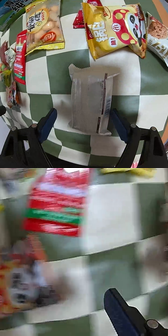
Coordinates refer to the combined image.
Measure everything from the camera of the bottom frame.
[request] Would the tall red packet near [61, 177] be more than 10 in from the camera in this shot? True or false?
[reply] false
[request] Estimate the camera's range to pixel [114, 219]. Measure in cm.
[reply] about 17.1 cm
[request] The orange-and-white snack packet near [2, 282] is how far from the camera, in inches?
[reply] about 5.7 in
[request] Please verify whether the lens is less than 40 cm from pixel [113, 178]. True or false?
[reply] true
